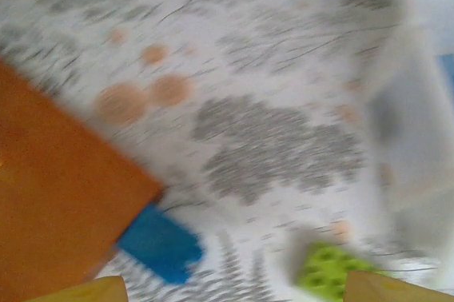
- Which side of the small blue plastic brick seen at (159, 245), left or right as the camera sees it, would you poke so that it slides closer to the lime green plastic brick seen at (331, 272)? Answer in JSON.
- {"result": "left"}
- Would cropping away the left half of this picture keep the lime green plastic brick seen at (331, 272) in view? Answer in JSON.
- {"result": "yes"}
